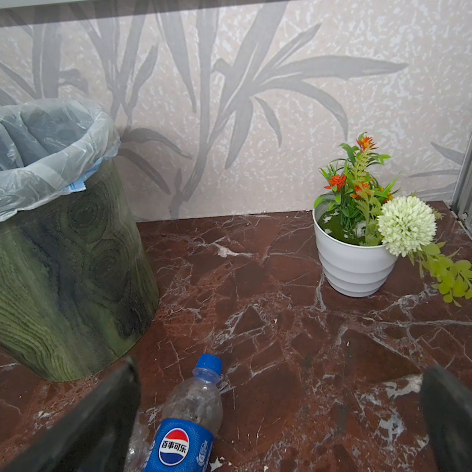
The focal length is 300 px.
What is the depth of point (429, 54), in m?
0.481
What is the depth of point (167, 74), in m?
0.505
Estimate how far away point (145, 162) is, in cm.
59.3
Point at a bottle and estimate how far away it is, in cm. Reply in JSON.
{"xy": [182, 445], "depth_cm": 27.5}
